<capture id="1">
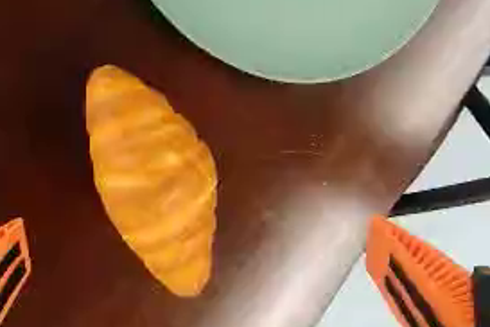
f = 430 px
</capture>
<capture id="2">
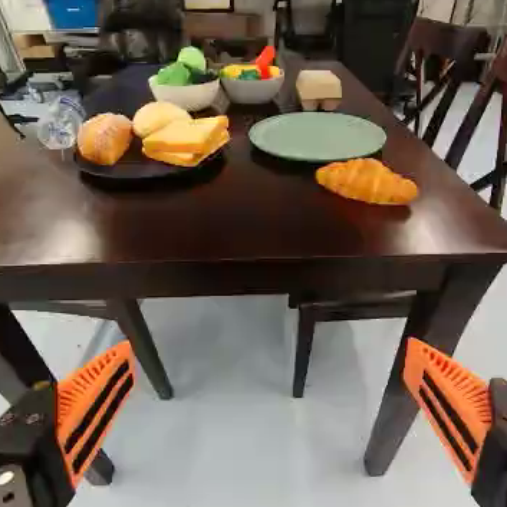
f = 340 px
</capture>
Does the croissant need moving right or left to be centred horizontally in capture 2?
Left

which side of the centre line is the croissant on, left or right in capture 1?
Left

